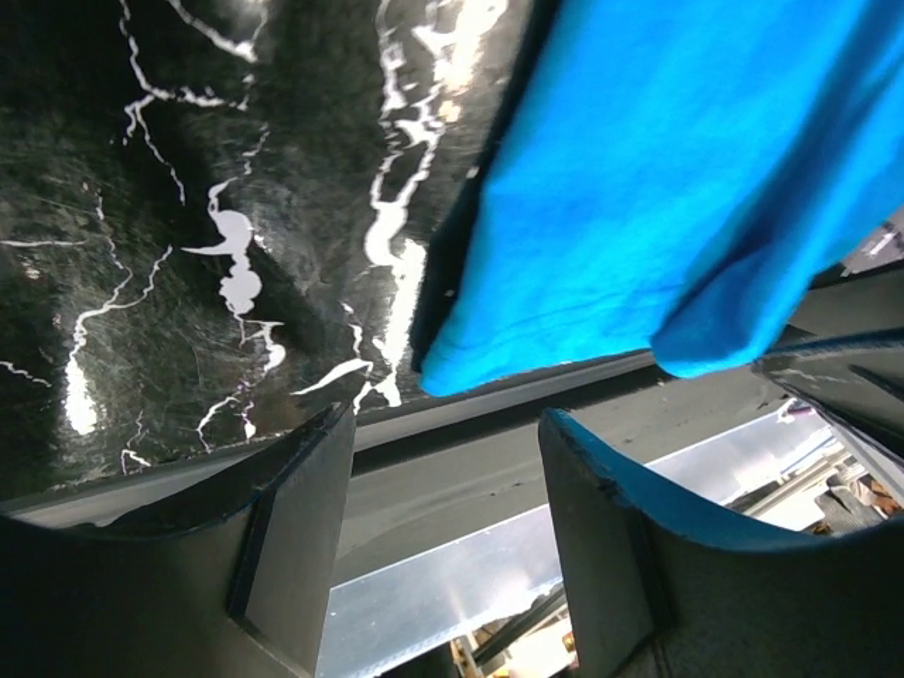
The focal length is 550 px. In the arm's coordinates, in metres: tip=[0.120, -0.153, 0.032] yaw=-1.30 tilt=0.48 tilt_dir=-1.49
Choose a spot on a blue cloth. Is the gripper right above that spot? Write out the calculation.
Blue cloth: pixel (701, 151)
Going straight down, the gripper lands at: (406, 342)
Offset right in the picture: about 0.082 m
Offset up in the picture: about 0.047 m
Picture right, in the arm's axes = (cos(yaw), sin(yaw)) = (cos(-1.30), sin(-1.30)) = (0.267, -0.964)
Picture up, in the arm's axes = (-sin(yaw), cos(yaw)) = (0.964, 0.267)
Move = offset right * picture right + offset up * picture up = 0.082 * (0.267, -0.964) + 0.047 * (0.964, 0.267) = (0.067, -0.066) m
New position = tip + move = (0.120, -0.153) + (0.067, -0.066) = (0.187, -0.219) m
Length of the move = sqrt(0.067^2 + (-0.066)^2) = 0.094 m
Lined up (within 0.02 m)? 0.094 >= 0.02, so no
